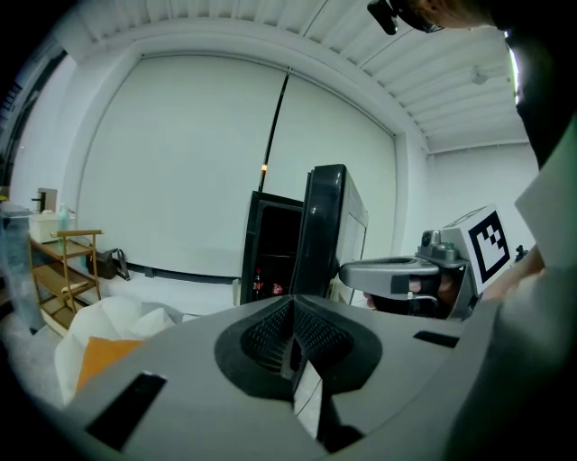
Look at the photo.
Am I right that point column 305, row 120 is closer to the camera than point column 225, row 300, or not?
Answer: No
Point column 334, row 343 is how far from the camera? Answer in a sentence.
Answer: I'd say 6.2 cm.
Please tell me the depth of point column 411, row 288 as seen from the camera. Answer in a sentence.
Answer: I'd estimate 10.4 cm.
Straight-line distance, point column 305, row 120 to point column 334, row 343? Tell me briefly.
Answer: About 147.6 cm.
